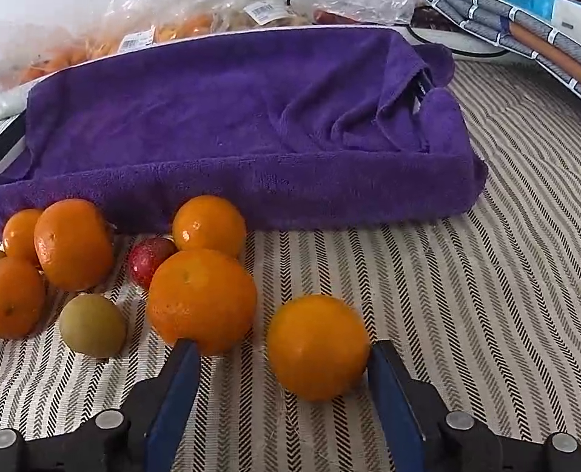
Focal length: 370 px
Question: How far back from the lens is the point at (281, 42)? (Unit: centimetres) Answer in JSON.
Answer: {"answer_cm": 29.5}

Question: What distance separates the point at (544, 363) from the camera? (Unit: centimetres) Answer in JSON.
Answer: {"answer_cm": 11.5}

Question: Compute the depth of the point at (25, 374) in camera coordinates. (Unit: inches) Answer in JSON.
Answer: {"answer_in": 5.1}

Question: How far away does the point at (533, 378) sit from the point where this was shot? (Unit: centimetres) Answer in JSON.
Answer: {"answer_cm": 11.1}

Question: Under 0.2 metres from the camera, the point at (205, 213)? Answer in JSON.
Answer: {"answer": true}

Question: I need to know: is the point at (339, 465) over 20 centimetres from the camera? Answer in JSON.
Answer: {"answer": false}

